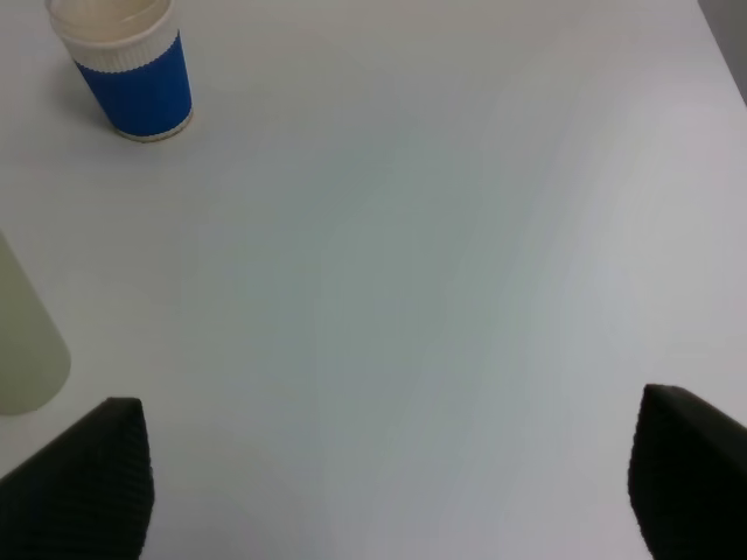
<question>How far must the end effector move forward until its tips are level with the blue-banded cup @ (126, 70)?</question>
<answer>34.6 centimeters</answer>
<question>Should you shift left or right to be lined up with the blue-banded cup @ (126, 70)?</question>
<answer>Left</answer>
